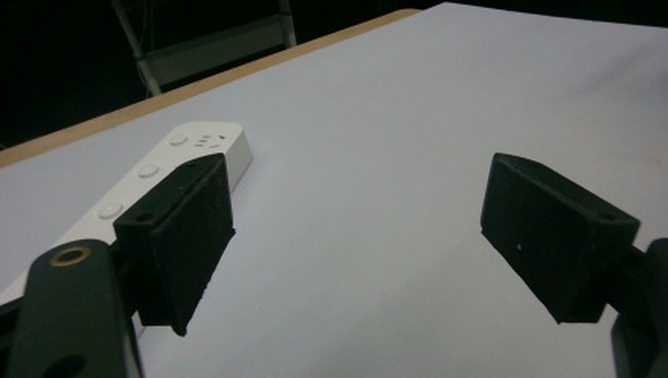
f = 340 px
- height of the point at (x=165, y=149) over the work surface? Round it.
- Approximately 3 cm.
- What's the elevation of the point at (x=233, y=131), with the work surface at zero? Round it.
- Approximately 3 cm.
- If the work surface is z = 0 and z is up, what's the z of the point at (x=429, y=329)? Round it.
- Approximately 0 cm.
